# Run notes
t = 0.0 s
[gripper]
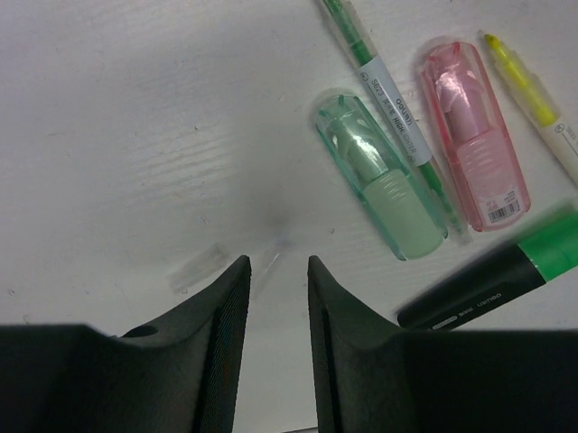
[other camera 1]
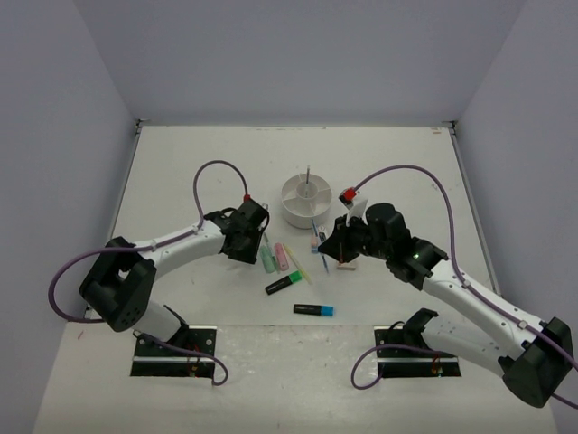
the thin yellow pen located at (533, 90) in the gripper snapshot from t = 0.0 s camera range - 13.7 cm
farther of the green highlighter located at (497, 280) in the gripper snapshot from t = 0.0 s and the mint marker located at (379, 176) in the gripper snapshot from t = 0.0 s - the green highlighter
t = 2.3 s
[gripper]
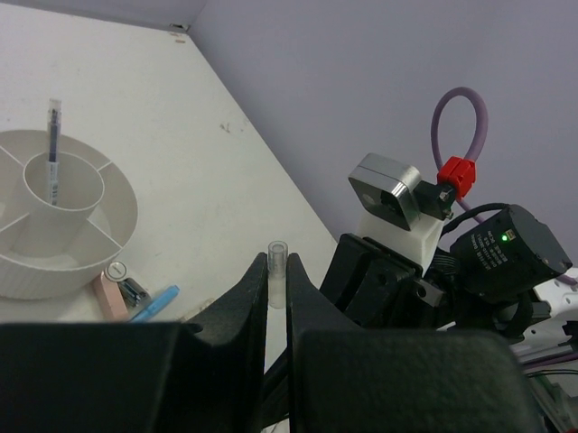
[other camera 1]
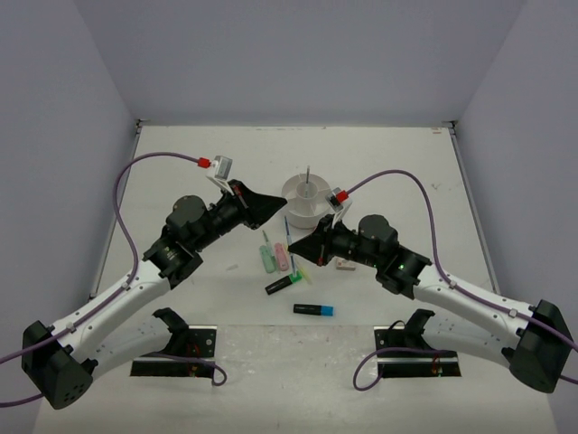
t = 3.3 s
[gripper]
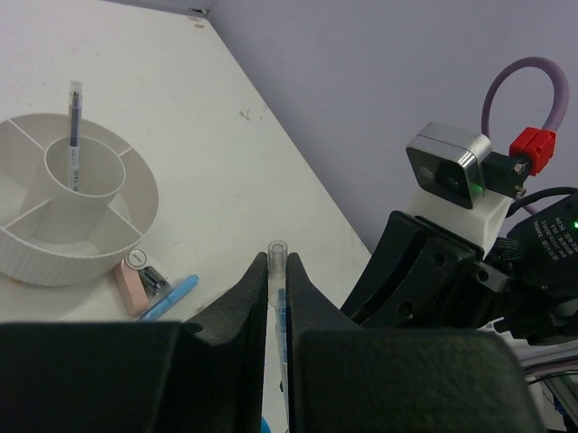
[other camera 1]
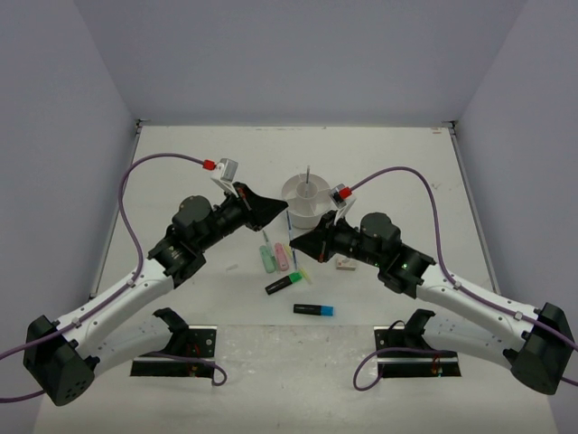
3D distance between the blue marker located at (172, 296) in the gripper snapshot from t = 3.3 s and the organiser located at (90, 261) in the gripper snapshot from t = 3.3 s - 11.9 cm
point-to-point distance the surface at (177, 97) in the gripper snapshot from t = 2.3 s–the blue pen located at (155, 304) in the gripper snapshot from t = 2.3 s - 42.4 cm
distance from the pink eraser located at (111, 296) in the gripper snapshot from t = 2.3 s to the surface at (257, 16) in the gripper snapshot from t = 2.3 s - 67.1 cm
